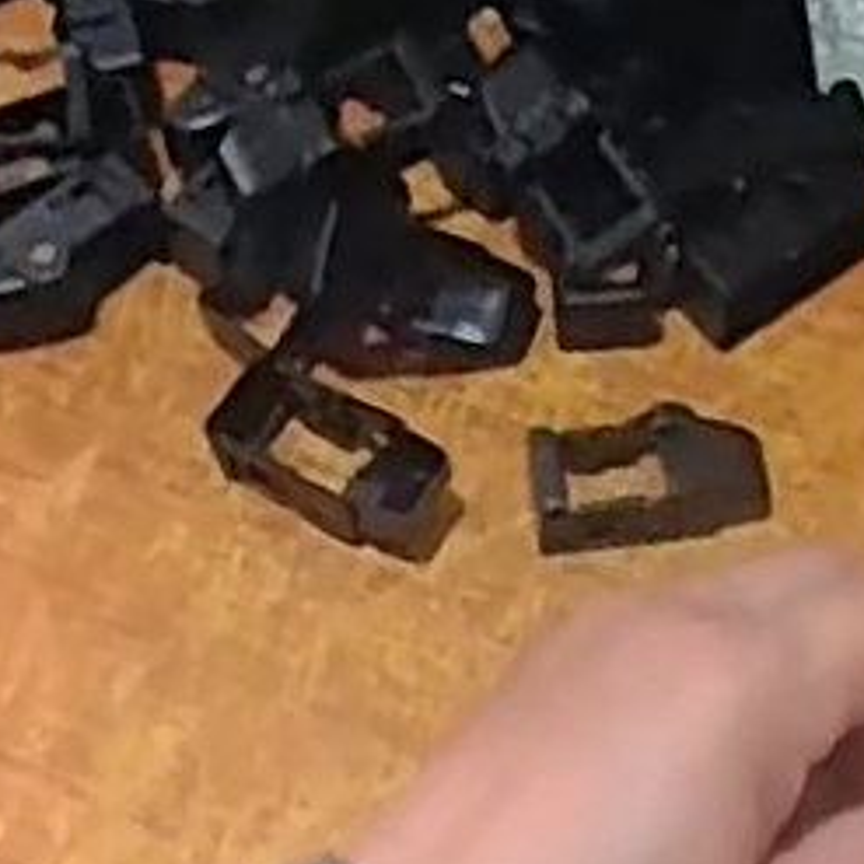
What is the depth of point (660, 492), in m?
0.417
